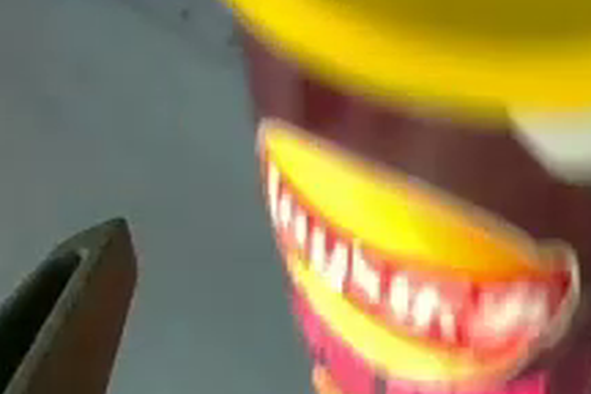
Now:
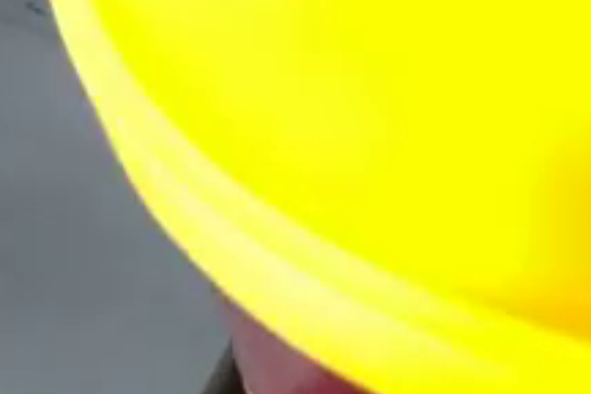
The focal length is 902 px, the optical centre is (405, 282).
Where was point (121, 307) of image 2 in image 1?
[172, 347]
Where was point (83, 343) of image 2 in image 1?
[122, 377]
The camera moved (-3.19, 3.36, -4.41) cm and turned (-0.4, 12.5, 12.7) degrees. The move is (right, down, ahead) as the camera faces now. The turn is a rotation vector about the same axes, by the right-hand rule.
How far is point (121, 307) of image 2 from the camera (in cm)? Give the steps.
In image 1: (172, 347)
Lens distortion: small
Without the rotation = (172, 347) rotated by (0.4, -12.5, -12.7) degrees = (-30, 423)
Parallax in x = -30 − 121 = -151 px
Pixels from centre = -30 − 405 = -435 px
Depth = (focal length × move right − pixels from centre × move ahead) / parallax = (902 × (-3.19) − (-435) × (-4.41)) / (-151) = (-2877.38 − 1918.35) / (-151) = -4795.73 / (-151) = 31.8 cm
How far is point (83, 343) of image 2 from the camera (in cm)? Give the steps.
In image 1: (122, 377)
Lens distortion: small
Without the rotation = (122, 377) rotated by (0.4, -12.5, -12.7) degrees = (-81, 468)
Parallax in x = -81 − 83 = -164 px
Pixels from centre = -81 − 405 = -486 px
Depth = (focal length × move right − pixels from centre × move ahead) / parallax = (902 × (-3.19) − (-486) × (-4.41)) / (-164) = (-2877.38 − 2143.26) / (-164) = -5020.64 / (-164) = 30.6 cm
